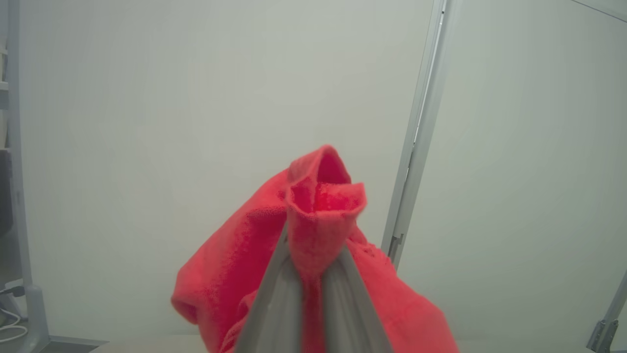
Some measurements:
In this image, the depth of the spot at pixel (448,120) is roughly 65.6 centimeters.
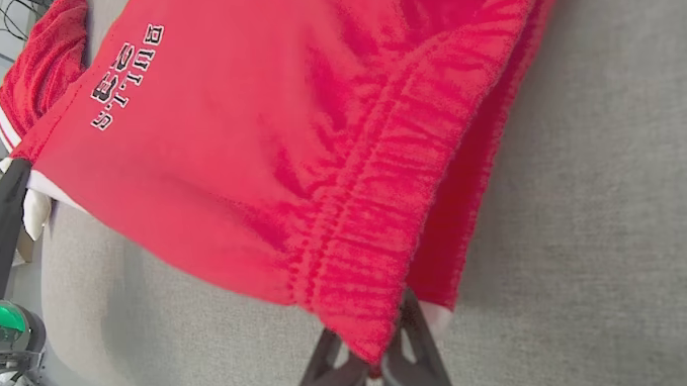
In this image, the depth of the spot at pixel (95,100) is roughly 27.4 centimeters.
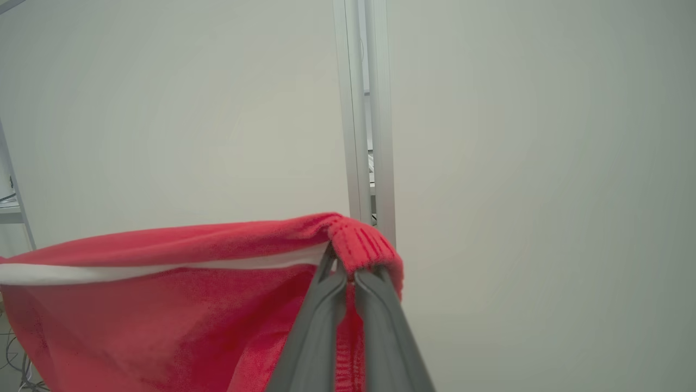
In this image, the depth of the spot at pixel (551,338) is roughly 38.7 centimeters.
